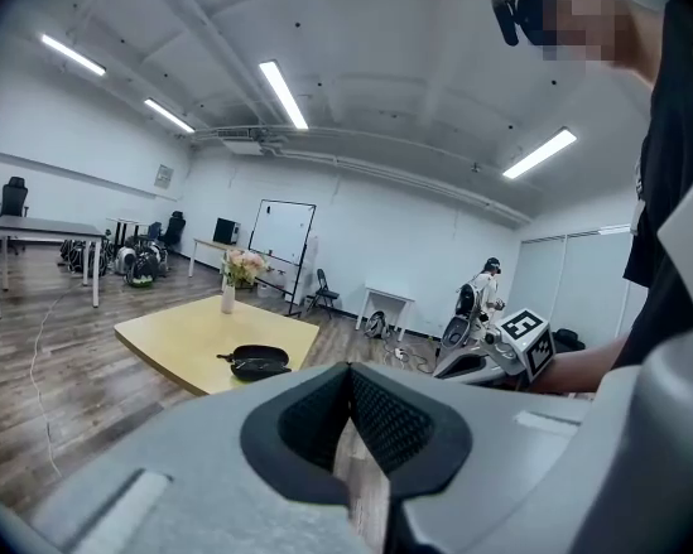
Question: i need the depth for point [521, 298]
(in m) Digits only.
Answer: 2.76

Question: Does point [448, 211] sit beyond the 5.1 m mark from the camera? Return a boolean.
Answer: false

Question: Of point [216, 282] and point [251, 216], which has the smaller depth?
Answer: point [216, 282]

